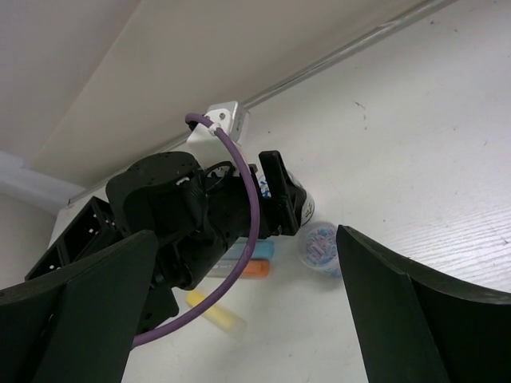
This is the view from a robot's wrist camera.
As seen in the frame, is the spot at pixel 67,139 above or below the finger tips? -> above
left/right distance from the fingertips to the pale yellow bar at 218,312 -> 0.05 metres to the left
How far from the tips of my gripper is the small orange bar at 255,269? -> 0.31 metres
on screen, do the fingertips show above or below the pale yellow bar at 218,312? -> above
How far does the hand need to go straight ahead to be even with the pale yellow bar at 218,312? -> 0.08 metres
